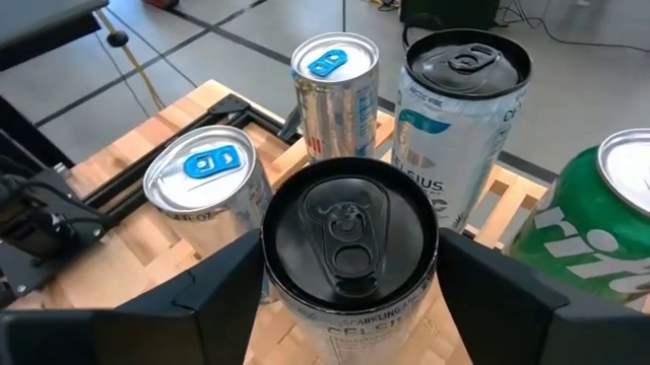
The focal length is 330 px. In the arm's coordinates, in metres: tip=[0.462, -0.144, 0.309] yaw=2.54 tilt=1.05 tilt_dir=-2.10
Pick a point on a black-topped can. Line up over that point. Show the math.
Black-topped can: pixel (351, 252)
Spot straight below the gripper: (353, 239)
Error right in the picture ≈ 0.000 m
Error up in the picture ≈ -0.012 m
Picture right, in the arm's axes = (cos(yaw), sin(yaw)) = (cos(2.54), sin(2.54)) = (-0.824, 0.566)
Picture up, in the arm's axes = (-sin(yaw), cos(yaw)) = (-0.566, -0.824)
Move = error right × picture right + error up × picture up = 0.000 × (-0.824, 0.566) + (-0.012) × (-0.566, -0.824) = (0.007, 0.010) m
Goal = tip + move = (0.462, -0.144) + (0.007, 0.010) = (0.469, -0.134) m
Distance to move = √(0.007² + 0.010²) = 0.012 m
Already lined up (within 0.02 m)? 0.012 < 0.02, so yes
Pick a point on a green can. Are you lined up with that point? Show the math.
Green can: pixel (599, 223)
Spot straight below the gripper: (353, 239)
Error right in the picture ≈ 0.107 m
Error up in the picture ≈ 0.023 m
Picture right, in the arm's axes = (cos(yaw), sin(yaw)) = (cos(2.54), sin(2.54)) = (-0.824, 0.566)
Picture up, in the arm's axes = (-sin(yaw), cos(yaw)) = (-0.566, -0.824)
Move = error right × picture right + error up × picture up = 0.107 × (-0.824, 0.566) + 0.023 × (-0.566, -0.824) = (-0.101, 0.042) m
Goal = tip + move = (0.462, -0.144) + (-0.101, 0.042) = (0.361, -0.102) m
Distance to move = √((-0.101)² + 0.042²) = 0.109 m
Lined up (within 0.02 m)? 0.109 ≥ 0.02, so no
